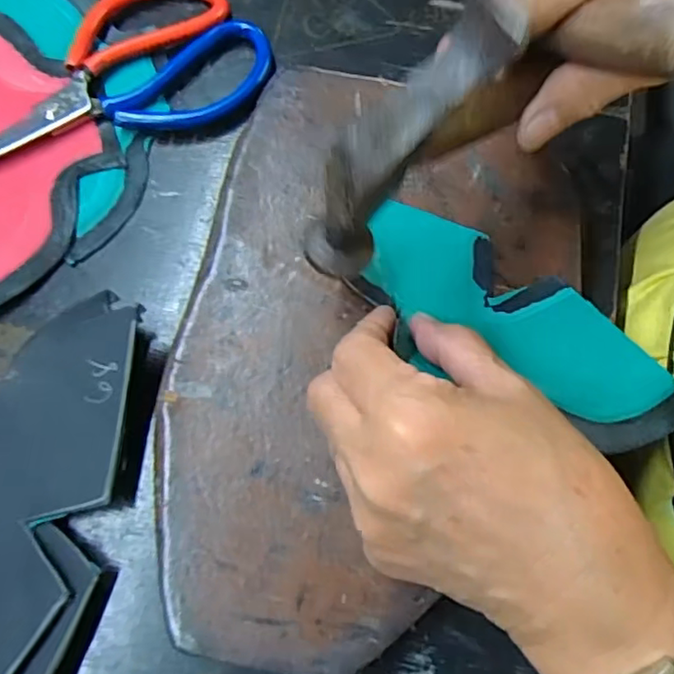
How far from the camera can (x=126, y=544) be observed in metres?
0.26

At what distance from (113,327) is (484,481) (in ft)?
0.55

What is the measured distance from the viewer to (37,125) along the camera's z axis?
1.009 feet

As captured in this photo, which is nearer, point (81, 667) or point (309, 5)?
point (81, 667)

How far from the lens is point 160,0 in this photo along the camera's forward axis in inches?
13.73

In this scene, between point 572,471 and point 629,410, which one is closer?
point 572,471

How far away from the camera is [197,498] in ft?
0.80

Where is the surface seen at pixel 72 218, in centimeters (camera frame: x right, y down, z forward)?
(-13.3, -6.0, 30.3)

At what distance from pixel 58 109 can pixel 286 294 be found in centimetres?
16.1

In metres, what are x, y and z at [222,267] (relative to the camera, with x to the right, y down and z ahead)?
(-0.052, -0.032, 0.275)

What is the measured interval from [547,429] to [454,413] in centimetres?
3.2

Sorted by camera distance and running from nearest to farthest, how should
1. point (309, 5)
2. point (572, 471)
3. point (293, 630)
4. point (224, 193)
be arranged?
point (572, 471) → point (293, 630) → point (224, 193) → point (309, 5)

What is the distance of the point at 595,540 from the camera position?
177 millimetres

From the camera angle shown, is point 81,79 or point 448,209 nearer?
point 448,209

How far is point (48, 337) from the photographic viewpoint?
0.861 ft

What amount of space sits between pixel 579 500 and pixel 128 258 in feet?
0.76

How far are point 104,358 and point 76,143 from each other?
128 millimetres

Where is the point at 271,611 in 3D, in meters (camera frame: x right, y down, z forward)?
(-0.024, 0.101, 0.231)

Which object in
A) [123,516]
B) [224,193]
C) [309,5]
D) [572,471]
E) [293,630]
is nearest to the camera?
[572,471]

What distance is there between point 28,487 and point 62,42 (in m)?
0.24

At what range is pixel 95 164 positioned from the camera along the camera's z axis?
1.021ft

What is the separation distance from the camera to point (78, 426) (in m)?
0.26

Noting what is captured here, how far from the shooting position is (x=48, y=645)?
0.24 m
